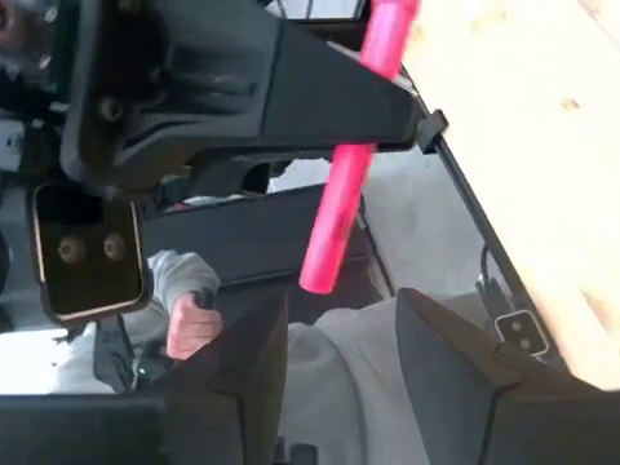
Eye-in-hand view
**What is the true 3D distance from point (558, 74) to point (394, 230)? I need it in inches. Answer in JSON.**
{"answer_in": 78.4}

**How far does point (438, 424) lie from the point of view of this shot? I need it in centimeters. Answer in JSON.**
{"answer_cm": 8.0}

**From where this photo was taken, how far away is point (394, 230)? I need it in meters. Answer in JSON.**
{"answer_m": 2.324}

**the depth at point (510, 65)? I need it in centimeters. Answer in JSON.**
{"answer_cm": 39.9}

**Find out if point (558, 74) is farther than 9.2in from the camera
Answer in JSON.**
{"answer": true}

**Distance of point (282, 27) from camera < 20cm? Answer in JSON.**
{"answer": true}

